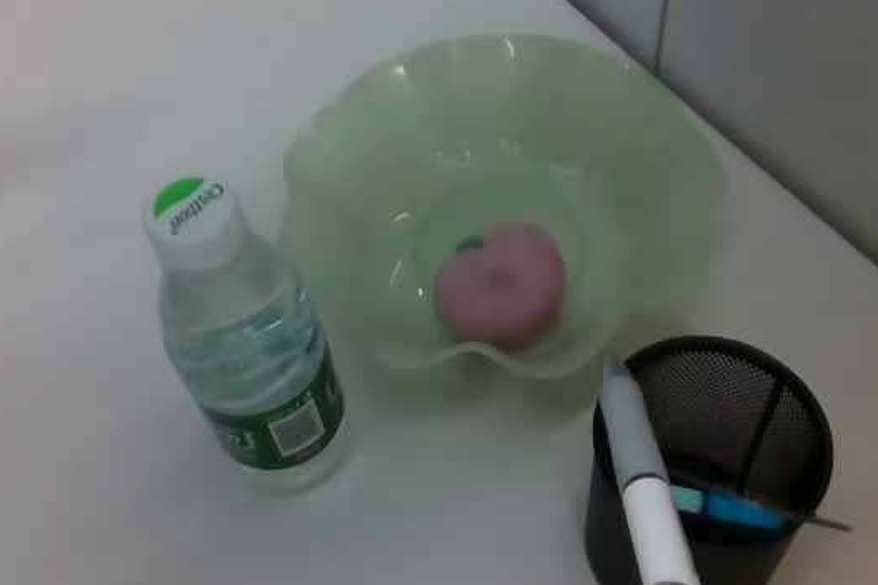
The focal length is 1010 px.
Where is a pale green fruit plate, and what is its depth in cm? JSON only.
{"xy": [470, 135], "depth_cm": 57.2}
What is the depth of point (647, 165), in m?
0.528
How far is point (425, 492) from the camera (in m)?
0.464
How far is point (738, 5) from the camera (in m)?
0.524
